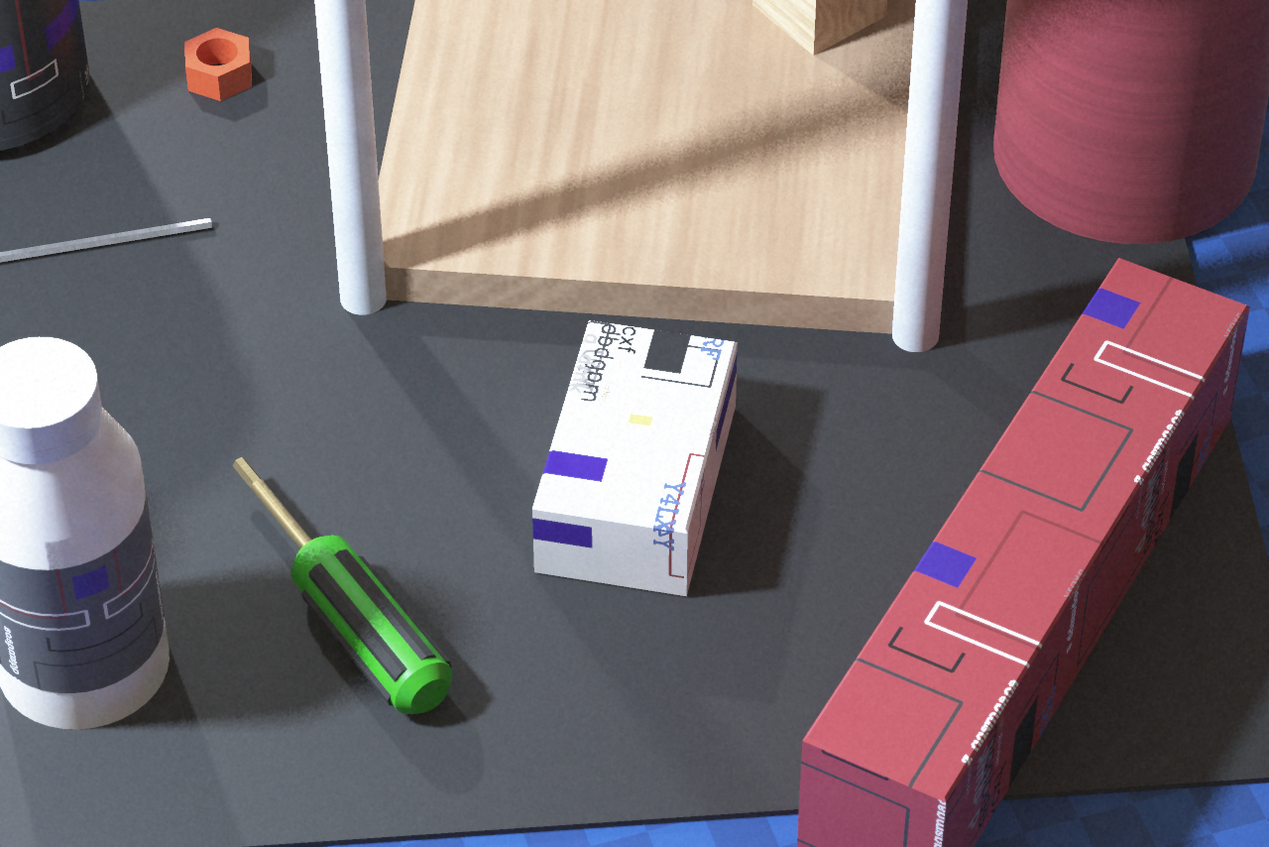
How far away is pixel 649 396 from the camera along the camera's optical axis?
996 mm

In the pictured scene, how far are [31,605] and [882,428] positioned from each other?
247 mm

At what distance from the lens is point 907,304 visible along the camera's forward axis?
3.385 feet

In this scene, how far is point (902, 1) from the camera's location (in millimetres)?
1126

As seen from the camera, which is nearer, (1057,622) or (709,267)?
(1057,622)

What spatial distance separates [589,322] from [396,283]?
2.70 inches

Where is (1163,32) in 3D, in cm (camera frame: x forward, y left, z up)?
(101.4, -14.5, 10.7)

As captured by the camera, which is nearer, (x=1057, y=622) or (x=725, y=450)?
(x=1057, y=622)

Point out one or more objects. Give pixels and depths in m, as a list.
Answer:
- box (1024, 571): 0.929 m
- bottle (72, 546): 0.903 m

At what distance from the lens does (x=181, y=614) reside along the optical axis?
0.980m

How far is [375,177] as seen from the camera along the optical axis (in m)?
1.020

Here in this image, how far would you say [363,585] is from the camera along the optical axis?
0.963m

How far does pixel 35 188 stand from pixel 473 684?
0.230 metres

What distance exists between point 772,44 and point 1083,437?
20.7 centimetres

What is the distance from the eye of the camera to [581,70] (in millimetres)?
1105

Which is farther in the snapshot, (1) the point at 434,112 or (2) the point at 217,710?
(1) the point at 434,112

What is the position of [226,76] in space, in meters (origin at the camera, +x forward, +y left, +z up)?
(1.110, 0.122, 0.104)

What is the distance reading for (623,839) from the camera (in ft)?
3.061
